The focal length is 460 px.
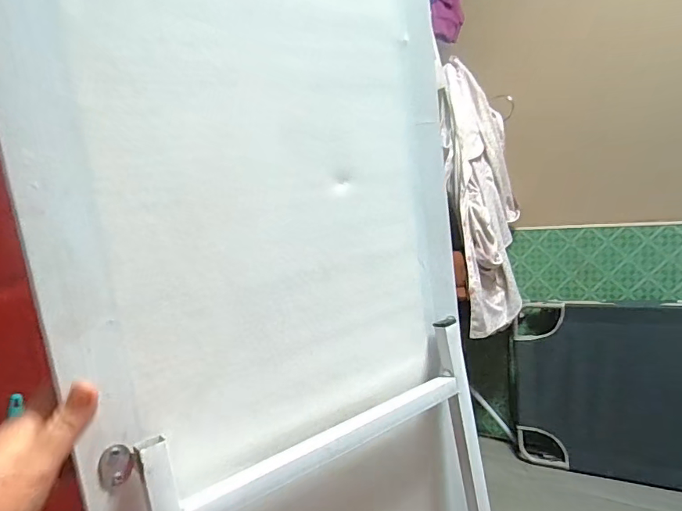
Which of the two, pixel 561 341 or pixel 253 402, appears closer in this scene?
pixel 253 402

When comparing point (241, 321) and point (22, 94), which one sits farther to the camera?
point (241, 321)

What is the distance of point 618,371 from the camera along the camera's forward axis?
4.543ft

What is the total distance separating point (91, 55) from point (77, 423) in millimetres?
242

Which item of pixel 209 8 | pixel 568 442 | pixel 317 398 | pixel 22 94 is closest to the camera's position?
pixel 22 94

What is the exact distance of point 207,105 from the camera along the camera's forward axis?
0.37 m

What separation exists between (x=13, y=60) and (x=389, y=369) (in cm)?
38.9

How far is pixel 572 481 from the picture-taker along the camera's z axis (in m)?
1.46

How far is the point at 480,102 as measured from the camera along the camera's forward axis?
4.675 feet

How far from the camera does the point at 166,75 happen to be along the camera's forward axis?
0.36 metres

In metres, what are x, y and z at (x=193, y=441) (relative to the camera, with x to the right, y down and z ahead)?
(-0.114, 0.147, 0.374)

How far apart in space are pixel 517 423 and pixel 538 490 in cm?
21.6

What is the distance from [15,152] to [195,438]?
0.23 meters

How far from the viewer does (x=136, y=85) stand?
348 millimetres

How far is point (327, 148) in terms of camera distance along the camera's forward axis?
432 millimetres

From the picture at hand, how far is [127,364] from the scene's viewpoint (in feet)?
1.15

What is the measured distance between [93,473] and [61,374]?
7.5cm

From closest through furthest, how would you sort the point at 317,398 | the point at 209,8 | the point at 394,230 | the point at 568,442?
the point at 209,8
the point at 317,398
the point at 394,230
the point at 568,442

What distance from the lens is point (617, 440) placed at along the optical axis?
1388 mm

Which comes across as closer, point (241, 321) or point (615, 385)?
point (241, 321)

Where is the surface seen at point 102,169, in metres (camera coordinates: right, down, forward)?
(-0.162, -0.059, 0.337)

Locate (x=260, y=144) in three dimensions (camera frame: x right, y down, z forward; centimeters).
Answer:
(-6.5, -9.3, 39.6)

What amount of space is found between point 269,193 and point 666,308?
1.44 metres
